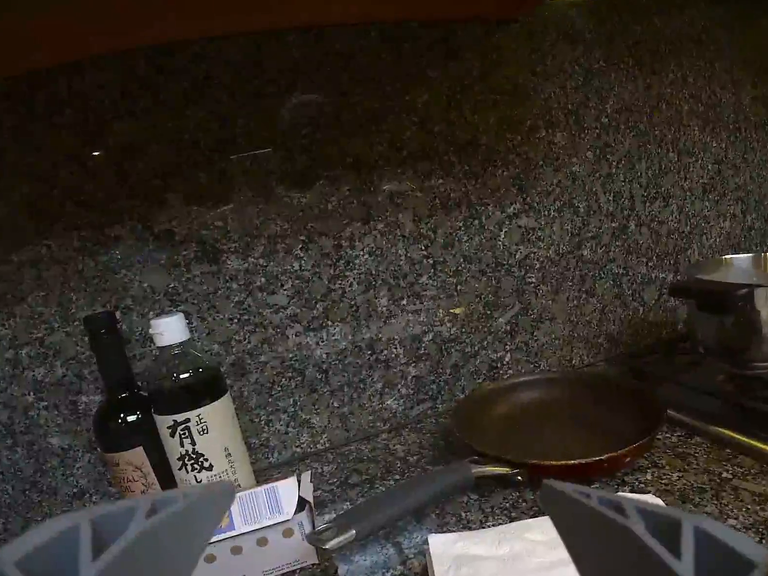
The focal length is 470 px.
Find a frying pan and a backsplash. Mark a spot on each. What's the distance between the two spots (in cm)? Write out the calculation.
Frying pan: pixel (575, 426), depth ≈ 48.2 cm
Backsplash: pixel (384, 217), depth ≈ 52.4 cm
Offset in the image plane ≈ 30.0 cm
Depth offset = 52.4 - 48.2 = 4.2 cm
Distance = sqrt(offset in the image plane^2 + depth offset^2) = sqrt(30.0^2 + 4.2^2) = 30.3 cm
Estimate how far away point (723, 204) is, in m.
0.707
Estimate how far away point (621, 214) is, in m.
0.637
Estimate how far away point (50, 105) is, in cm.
39.0
